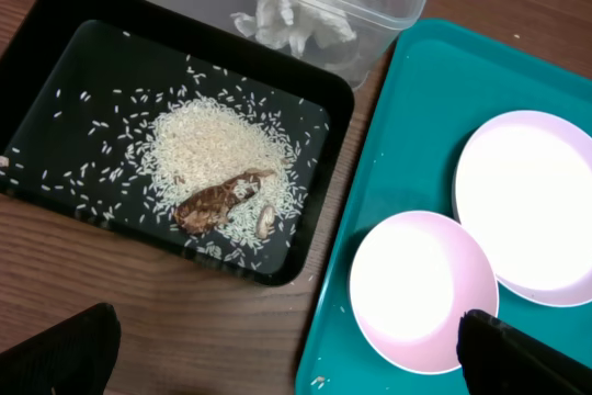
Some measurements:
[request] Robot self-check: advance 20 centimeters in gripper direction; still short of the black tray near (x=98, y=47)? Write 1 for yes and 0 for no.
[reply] 1
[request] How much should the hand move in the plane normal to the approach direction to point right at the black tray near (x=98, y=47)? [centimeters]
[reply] left 17.3 centimeters; up 5.4 centimeters
